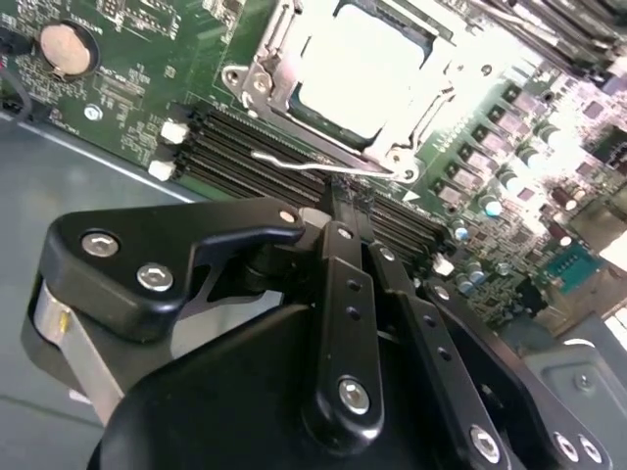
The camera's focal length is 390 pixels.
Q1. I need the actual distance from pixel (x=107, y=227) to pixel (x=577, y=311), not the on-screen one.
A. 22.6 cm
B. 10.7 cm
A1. A

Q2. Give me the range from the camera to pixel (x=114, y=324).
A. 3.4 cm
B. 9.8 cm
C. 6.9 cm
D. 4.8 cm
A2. C

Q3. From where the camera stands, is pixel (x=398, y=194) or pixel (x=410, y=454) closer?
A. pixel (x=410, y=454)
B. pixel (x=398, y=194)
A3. A

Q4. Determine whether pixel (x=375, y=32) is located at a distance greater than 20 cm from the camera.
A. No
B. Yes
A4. A

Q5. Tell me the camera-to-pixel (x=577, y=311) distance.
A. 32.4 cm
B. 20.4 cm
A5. B

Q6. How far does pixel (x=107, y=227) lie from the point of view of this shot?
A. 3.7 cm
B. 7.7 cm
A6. B

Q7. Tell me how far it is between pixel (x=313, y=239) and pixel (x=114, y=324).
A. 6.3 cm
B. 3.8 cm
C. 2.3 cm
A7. A

